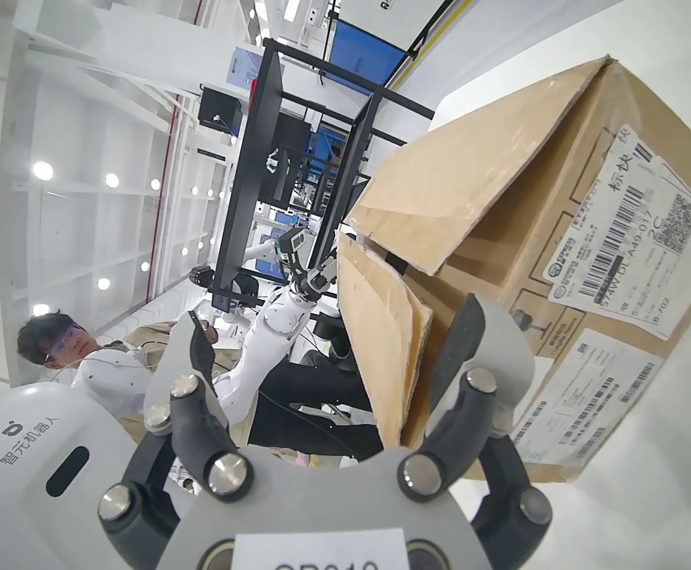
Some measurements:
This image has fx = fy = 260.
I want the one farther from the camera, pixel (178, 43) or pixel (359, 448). pixel (178, 43)
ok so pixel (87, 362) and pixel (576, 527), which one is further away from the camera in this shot pixel (87, 362)
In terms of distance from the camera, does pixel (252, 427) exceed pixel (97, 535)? yes
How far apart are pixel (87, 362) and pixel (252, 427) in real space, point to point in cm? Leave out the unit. 46.1
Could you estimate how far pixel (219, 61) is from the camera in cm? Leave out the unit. 278.1
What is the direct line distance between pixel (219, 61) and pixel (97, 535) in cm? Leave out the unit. 394.3
